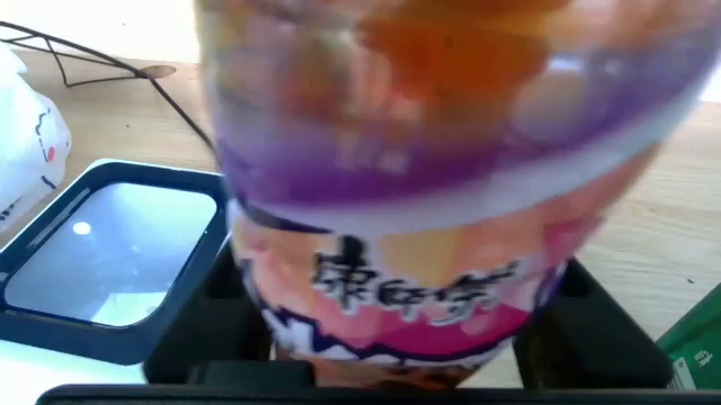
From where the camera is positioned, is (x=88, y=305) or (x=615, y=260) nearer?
(x=88, y=305)

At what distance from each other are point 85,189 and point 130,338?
90 millimetres

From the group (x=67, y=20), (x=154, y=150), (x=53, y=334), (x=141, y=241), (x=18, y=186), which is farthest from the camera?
(x=67, y=20)

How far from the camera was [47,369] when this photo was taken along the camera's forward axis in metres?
0.11

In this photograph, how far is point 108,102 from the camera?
0.39 m

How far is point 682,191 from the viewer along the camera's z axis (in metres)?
0.30

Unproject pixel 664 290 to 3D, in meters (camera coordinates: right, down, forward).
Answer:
(0.188, 0.053, 0.222)

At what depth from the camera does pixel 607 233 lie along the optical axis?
0.26m

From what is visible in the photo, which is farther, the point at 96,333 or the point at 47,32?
the point at 47,32

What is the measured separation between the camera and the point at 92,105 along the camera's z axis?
39.0cm

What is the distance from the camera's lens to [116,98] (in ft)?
1.32

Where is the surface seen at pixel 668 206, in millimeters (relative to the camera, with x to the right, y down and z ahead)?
(243, 2, 282)

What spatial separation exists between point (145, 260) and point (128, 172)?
58mm

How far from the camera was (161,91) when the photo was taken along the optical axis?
16.19 inches

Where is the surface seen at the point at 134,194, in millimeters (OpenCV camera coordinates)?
(-105, -5, 171)

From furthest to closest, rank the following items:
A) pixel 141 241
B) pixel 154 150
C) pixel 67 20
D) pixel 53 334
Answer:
1. pixel 67 20
2. pixel 154 150
3. pixel 141 241
4. pixel 53 334

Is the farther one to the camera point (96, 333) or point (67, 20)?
point (67, 20)

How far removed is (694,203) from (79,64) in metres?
0.67

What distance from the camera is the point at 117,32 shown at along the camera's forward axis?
1.501 feet

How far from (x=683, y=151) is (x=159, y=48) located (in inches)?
23.42

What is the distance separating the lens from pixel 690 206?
0.932ft

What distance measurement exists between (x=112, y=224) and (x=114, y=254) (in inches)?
0.70
